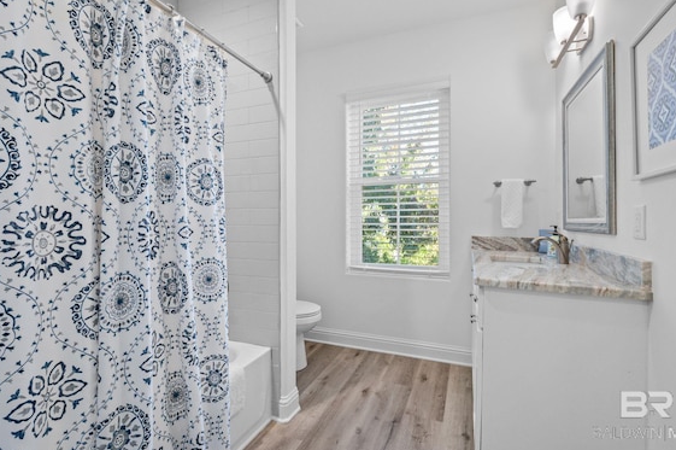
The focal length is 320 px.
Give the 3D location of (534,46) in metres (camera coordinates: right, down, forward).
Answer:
(1.43, -1.30, 2.19)

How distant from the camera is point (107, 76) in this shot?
97 cm

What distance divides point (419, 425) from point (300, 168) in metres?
2.19

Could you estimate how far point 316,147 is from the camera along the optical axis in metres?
2.93

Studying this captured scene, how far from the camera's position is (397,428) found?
1733 millimetres

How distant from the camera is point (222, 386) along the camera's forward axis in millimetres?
1353

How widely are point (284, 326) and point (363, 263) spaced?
1.19m

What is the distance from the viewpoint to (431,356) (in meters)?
2.54

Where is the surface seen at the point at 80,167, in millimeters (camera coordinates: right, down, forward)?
(-703, -161, 913)

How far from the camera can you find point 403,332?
2.64 metres

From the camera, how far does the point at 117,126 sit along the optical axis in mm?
970

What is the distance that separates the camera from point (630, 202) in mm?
1212

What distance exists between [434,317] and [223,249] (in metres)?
1.82

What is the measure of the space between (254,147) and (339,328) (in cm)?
179

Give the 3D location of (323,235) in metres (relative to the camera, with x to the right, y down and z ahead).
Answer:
(-0.12, 0.09, 2.94)

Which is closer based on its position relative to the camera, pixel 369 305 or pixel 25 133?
pixel 25 133

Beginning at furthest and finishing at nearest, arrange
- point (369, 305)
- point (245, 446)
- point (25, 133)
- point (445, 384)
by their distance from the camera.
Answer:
point (369, 305) > point (445, 384) > point (245, 446) > point (25, 133)

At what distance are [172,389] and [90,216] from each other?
691mm

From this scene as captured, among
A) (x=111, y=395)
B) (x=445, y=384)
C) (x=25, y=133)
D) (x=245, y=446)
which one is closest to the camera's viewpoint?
(x=25, y=133)

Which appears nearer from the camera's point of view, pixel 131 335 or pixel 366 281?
pixel 131 335

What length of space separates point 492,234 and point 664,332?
1386 millimetres

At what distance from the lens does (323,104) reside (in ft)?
9.46

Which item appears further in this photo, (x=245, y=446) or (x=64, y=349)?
(x=245, y=446)
